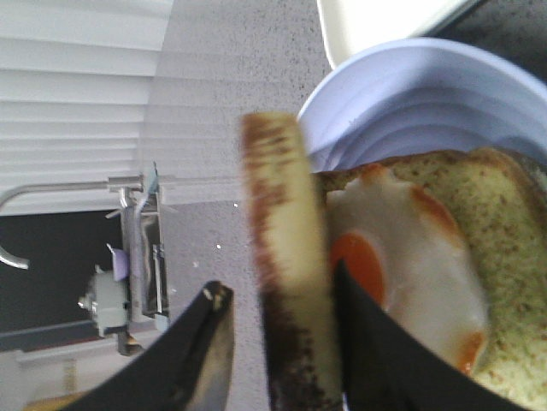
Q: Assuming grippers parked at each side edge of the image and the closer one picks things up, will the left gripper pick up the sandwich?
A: no
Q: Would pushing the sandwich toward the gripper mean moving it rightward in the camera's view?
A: no
